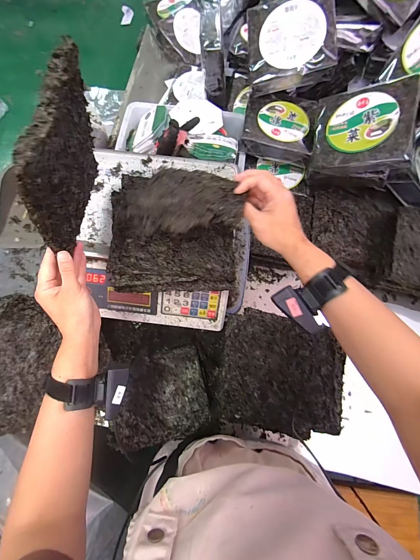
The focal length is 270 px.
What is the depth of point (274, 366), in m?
0.473
